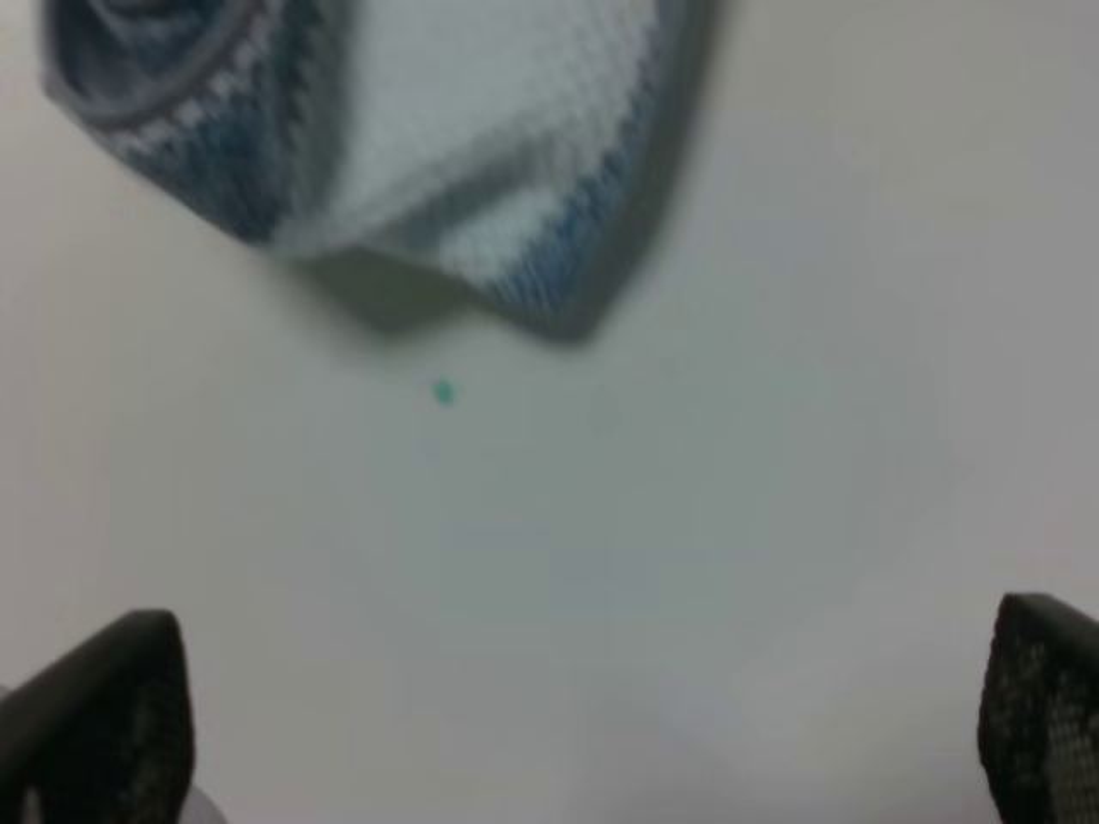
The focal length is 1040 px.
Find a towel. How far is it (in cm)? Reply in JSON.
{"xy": [431, 139], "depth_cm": 28.2}
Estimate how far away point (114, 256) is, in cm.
33.0
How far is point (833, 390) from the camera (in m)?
0.361
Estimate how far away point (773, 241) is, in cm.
35.4
